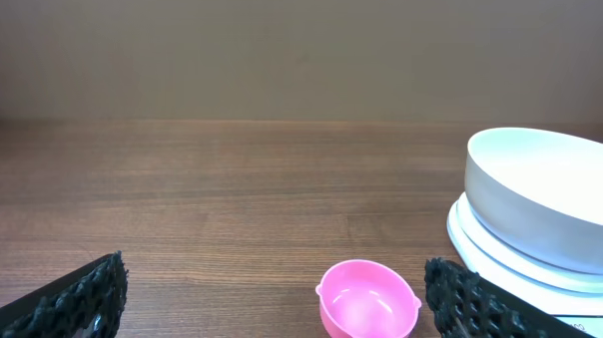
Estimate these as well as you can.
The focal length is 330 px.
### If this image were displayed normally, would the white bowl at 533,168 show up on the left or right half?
right

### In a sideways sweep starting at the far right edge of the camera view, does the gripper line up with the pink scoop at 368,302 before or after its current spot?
before

